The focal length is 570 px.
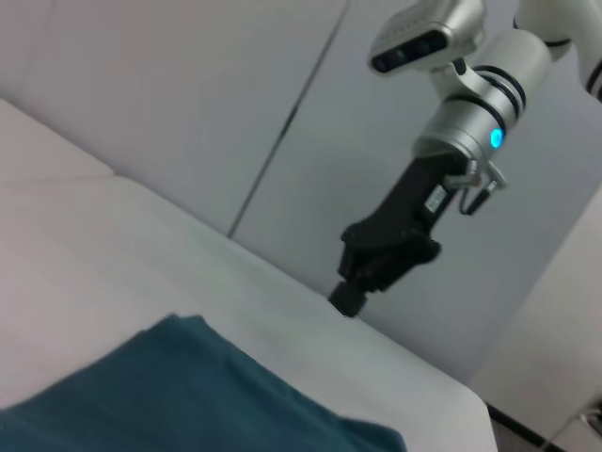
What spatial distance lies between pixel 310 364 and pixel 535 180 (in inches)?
14.28

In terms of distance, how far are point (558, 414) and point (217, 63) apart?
2.125m

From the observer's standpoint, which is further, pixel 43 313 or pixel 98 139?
pixel 98 139

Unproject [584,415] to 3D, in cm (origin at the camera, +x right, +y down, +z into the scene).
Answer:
(101.0, 65.0, 201.8)

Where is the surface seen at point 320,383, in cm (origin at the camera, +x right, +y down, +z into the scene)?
(2.4, 14.6, 54.5)

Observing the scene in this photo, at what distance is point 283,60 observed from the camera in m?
0.749

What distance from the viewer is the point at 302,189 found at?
771mm

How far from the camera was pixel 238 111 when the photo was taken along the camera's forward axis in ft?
2.540

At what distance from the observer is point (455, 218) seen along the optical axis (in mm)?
732

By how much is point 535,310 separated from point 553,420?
1.520 ft

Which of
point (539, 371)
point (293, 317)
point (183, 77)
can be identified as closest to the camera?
point (293, 317)

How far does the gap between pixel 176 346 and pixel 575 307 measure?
211.5cm

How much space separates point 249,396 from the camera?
41.6cm

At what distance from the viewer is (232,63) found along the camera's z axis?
0.766 m

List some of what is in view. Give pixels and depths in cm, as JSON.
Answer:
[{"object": "blue shirt", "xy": [187, 395], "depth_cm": 38.5}]

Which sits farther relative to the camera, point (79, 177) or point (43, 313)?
point (79, 177)

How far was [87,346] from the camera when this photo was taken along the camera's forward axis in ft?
1.358

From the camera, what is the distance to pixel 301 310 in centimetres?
69.1
